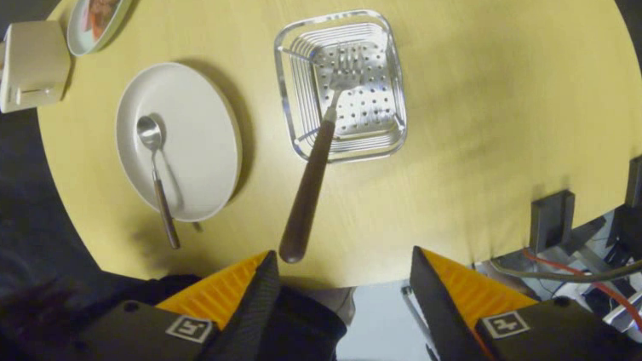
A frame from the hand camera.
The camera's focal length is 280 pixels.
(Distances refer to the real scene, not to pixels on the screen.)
### Can you measure the spot at pixel x=252, y=100 to the spot at pixel x=206, y=44? Tell me briefly.
Roughly 0.105 m in a straight line.

### How far is the spot at pixel x=206, y=44 from me, looking through this camera? Tell me briefly.
Estimated at 0.274 m.

### What's the distance to the spot at pixel x=282, y=221 from the camera position? Answer in a sentence.
I'd estimate 0.331 m.

### In this image, is the spot at pixel x=409, y=339 over 3 m away from the camera?
no

### Depth estimate for the spot at pixel x=252, y=100, please. Tell me briefly.
0.287 m.

### How far does the camera sit from the spot at pixel x=253, y=140? Answer in a sentence.
The camera is 0.303 m from the spot at pixel x=253, y=140.

### What's the distance to the spot at pixel x=255, y=180 from the camera position? Tell me briefly.
Around 0.319 m.

